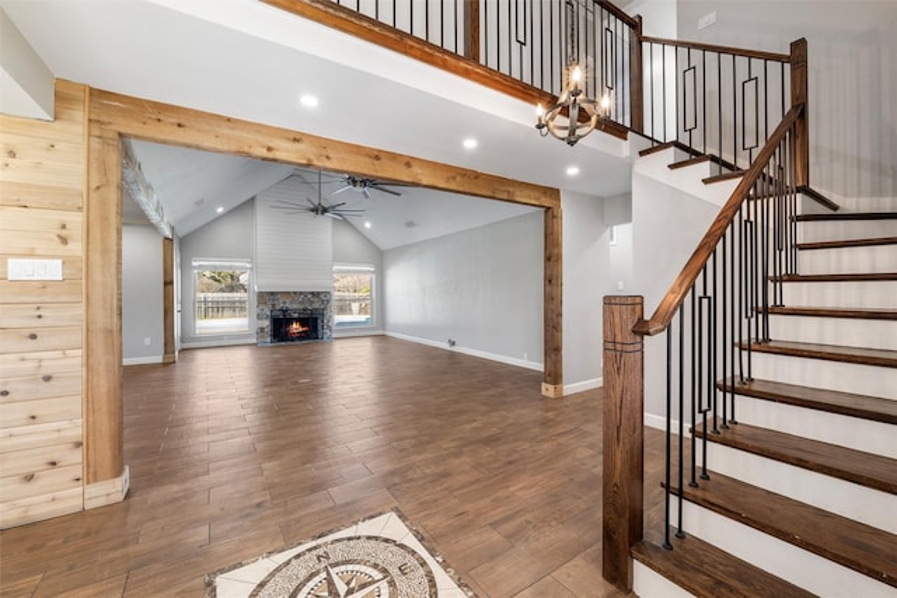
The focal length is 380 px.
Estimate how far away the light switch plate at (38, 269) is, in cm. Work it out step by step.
Endpoints: (7, 269), (63, 269)
True size ≈ 32.0 cm
Apparent size = 63 − 7 = 56 px
Depth = focal length × true size ÷ apparent size = 380 × 32.0 ÷ 56 = 217.1 cm
